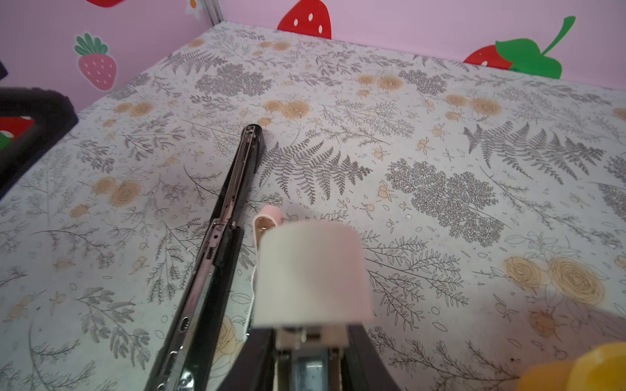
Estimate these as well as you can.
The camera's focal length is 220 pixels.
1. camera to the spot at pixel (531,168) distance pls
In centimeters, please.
That's 26.6 cm.
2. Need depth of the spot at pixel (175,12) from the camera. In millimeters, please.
Around 552 mm.
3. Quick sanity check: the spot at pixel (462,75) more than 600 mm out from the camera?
No
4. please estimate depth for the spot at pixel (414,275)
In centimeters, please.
Depth: 20.9 cm.
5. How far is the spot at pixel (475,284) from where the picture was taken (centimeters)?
Depth: 20.1 cm.
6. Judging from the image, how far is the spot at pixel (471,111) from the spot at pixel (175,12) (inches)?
Approximately 27.4 in.
